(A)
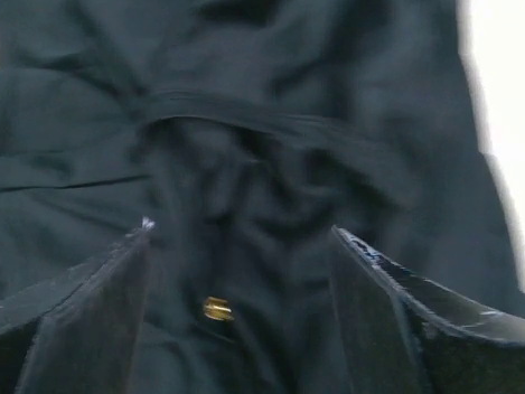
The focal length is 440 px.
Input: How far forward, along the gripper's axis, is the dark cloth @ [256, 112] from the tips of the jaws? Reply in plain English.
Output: The axial distance from the jaws to the dark cloth @ [256, 112] is 70 mm.
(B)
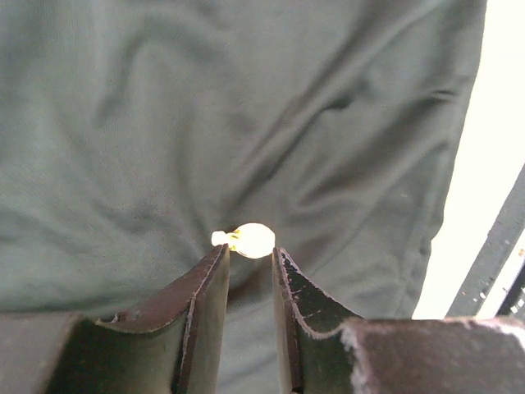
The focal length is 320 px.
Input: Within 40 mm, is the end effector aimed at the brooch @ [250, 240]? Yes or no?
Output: Yes
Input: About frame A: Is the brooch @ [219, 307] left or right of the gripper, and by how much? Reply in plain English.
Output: The off-center distance of the brooch @ [219, 307] from the gripper centerline is 10 mm to the left.
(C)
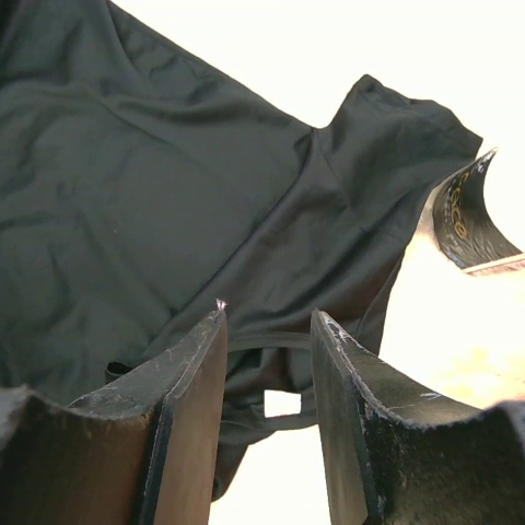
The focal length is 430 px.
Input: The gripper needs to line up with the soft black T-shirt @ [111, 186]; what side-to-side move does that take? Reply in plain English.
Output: Measured left/right from the fingertips, the soft black T-shirt @ [111, 186] sits 143 mm to the left.
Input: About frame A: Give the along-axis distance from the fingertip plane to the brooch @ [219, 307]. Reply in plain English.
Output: The approach-axis offset between the TCP and the brooch @ [219, 307] is 8 mm.
